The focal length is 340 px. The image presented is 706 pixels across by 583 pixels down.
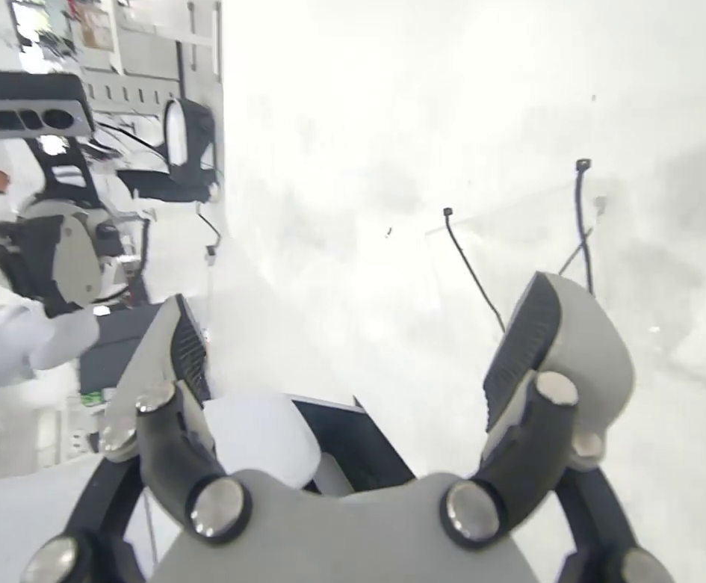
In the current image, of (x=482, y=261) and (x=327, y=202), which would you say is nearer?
(x=482, y=261)

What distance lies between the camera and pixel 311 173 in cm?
38.7

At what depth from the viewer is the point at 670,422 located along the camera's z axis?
6.52 inches

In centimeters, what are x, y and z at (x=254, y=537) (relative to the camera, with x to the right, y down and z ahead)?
(-1.7, 4.1, 5.8)

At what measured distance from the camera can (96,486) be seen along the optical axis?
7.4cm

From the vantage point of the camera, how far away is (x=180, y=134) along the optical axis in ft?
8.049

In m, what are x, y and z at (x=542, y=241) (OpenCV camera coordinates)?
(0.111, -0.030, 0.195)

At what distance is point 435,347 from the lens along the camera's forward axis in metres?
0.282

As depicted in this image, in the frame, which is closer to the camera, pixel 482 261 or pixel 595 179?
pixel 595 179

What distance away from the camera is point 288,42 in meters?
0.374

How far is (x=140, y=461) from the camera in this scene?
0.078m

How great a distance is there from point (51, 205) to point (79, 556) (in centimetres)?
32.0

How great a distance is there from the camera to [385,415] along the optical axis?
14.10 inches

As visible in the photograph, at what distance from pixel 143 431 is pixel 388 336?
268 mm

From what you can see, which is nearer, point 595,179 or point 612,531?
point 612,531

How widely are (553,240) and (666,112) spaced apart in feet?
0.233

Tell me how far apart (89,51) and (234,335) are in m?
2.447
